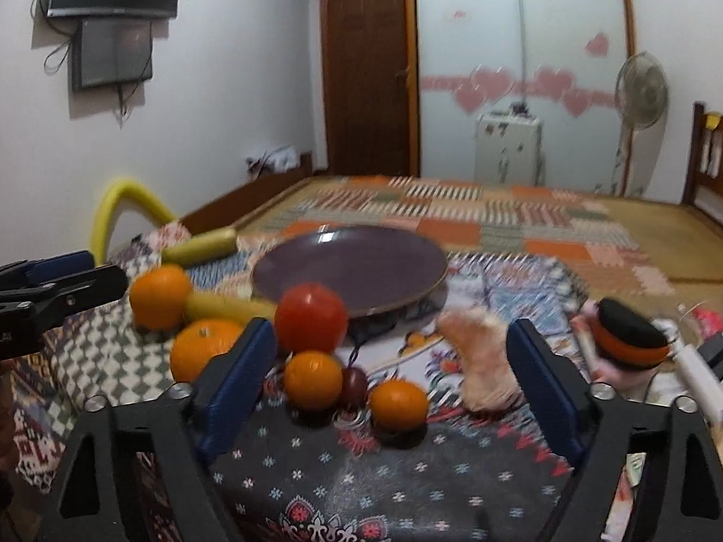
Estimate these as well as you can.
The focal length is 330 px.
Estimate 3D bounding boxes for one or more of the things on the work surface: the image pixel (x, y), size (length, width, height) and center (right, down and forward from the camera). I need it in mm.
orange fruit: [395, 405], [32, 25, 25], [20, 82, 179] mm
orange fruit: [313, 380], [32, 25, 35], [-29, 72, 191] mm

